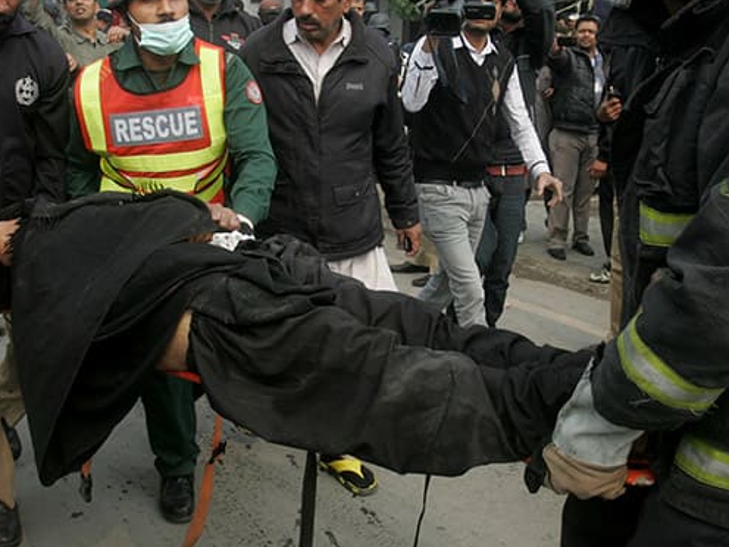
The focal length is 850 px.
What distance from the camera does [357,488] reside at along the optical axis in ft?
11.2

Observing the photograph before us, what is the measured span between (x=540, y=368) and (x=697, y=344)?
40 centimetres

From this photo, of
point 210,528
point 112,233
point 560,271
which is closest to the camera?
point 112,233

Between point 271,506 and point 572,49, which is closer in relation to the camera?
point 271,506

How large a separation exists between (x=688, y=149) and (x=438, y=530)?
6.88ft

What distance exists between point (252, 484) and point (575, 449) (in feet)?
7.38

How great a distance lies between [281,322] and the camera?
5.65ft

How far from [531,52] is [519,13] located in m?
0.26

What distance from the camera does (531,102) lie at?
6.04 meters

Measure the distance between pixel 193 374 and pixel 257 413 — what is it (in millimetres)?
214

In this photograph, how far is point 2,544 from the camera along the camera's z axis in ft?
9.64

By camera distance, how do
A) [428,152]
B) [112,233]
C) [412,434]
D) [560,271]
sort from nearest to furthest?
[412,434], [112,233], [428,152], [560,271]

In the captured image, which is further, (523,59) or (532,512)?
(523,59)

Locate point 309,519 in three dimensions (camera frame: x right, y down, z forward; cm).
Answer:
(-13, 57, 197)

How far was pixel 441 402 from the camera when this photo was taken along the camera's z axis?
1.62 metres

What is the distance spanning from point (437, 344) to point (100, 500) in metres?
1.96

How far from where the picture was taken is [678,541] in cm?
151

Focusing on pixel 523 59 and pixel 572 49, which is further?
pixel 572 49

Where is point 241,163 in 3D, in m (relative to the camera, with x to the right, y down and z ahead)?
(-0.47, -0.41, 3.19)

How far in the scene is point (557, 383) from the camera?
1.56 meters

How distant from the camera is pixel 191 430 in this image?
128 inches

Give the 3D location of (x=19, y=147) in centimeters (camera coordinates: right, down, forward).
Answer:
(-135, -49, 324)

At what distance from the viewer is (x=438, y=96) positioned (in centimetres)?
430
